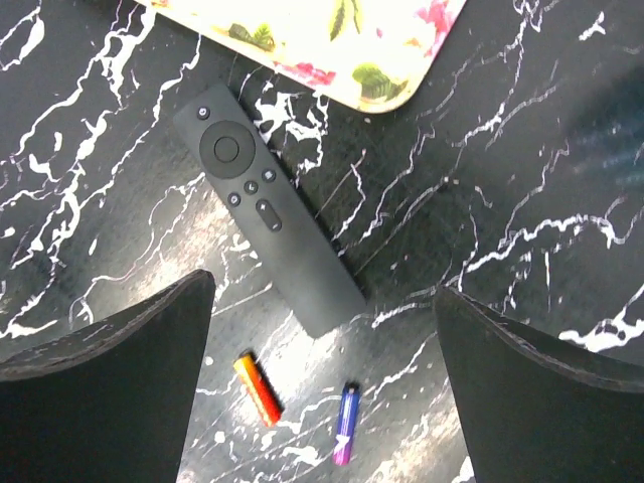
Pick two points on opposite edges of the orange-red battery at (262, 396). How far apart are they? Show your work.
Physical size ~ 4.4 cm
Endpoints: (240, 357), (276, 421)
Size in pixels = sqrt((276 - 240)**2 + (421 - 357)**2) = 73 px
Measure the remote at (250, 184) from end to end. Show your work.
Physical size ~ 14.9 cm
Endpoints: (196, 98), (340, 324)
Size in pixels = sqrt((340 - 196)**2 + (324 - 98)**2) = 268 px
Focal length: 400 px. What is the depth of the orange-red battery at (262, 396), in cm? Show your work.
Distance = focal length * physical size / size in pixels = 400 * 4.4 / 73 = 24.1 cm
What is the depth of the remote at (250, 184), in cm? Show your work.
Distance = focal length * physical size / size in pixels = 400 * 14.9 / 268 = 22.2 cm
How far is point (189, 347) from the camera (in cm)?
12.6
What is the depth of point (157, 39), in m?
0.231
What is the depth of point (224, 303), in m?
0.237
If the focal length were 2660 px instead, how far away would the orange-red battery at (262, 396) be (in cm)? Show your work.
Distance = focal length * physical size / size in pixels = 2660 * 4.4 / 73 = 160.3 cm
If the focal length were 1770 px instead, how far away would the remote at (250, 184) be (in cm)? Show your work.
Distance = focal length * physical size / size in pixels = 1770 * 14.9 / 268 = 98.4 cm
